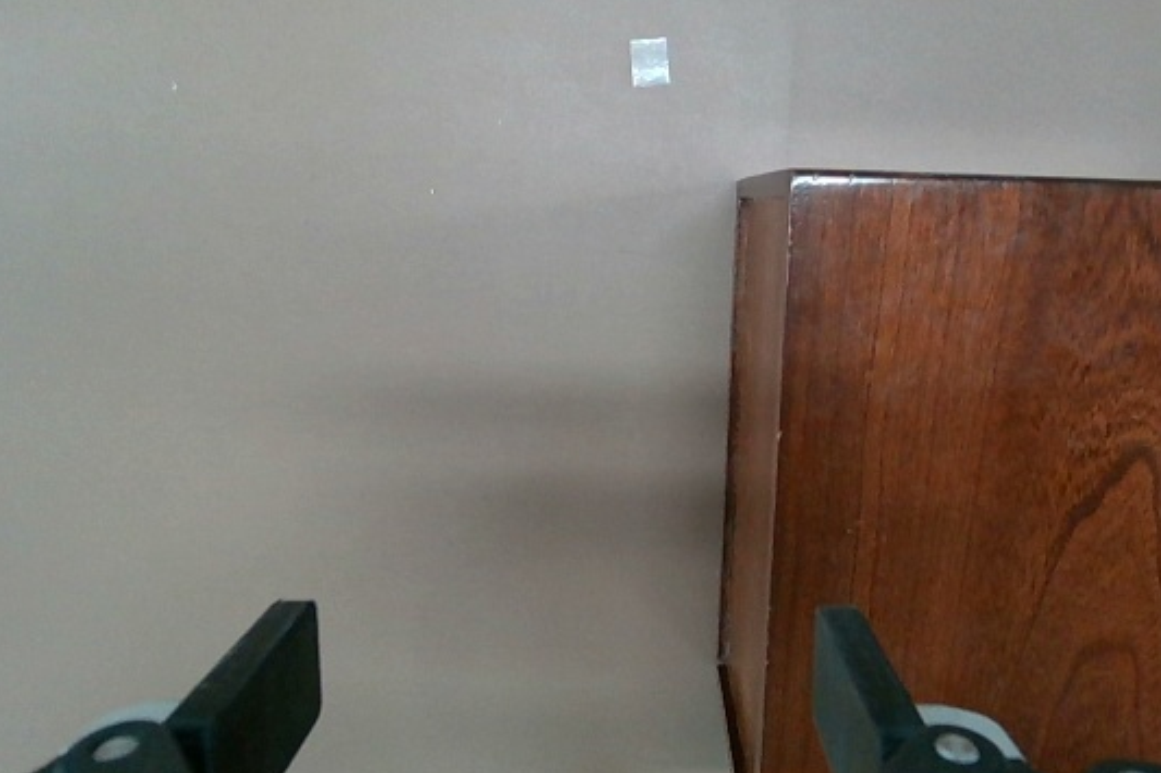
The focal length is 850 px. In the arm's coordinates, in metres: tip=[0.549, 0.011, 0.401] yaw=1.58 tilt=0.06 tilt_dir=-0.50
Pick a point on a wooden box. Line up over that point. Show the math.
Wooden box: pixel (1022, 395)
Going straight down, the gripper lands at: (625, 312)
Error right in the picture ≈ 0.176 m
Error up in the picture ≈ -0.008 m
Picture right, in the arm's axes = (cos(yaw), sin(yaw)) = (cos(1.58), sin(1.58)) = (-0.009, 1.000)
Picture up, in the arm's axes = (-sin(yaw), cos(yaw)) = (-1.000, -0.009)
Move = error right · picture right + error up · picture up = 0.176 · (-0.009, 1.000) + (-0.008) · (-1.000, -0.009) = (0.006, 0.176) m
Target = tip + move = (0.549, 0.011) + (0.006, 0.176) = (0.555, 0.187) m
Length of the move = √(0.006² + 0.176²) = 0.176 m
Lined up before the move (within 0.02 m)? 0.176 ≥ 0.02, so no
